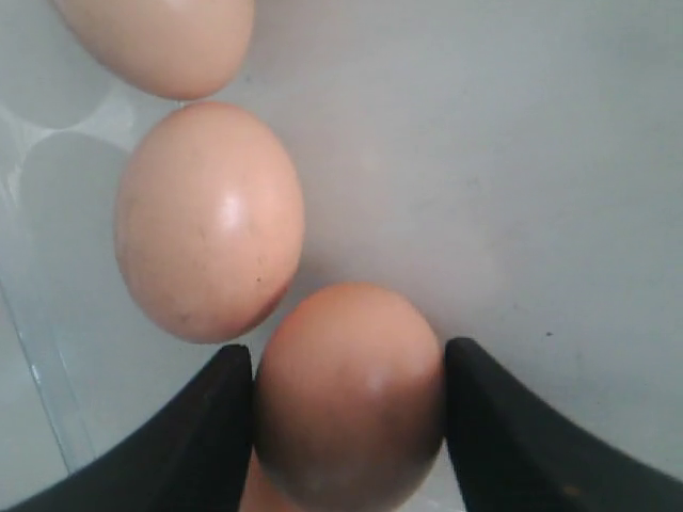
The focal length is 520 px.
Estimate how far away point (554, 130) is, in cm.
10.6
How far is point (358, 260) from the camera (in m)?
0.142
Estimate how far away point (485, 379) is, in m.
0.096
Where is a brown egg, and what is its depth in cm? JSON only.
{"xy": [209, 202], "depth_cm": 10.4}
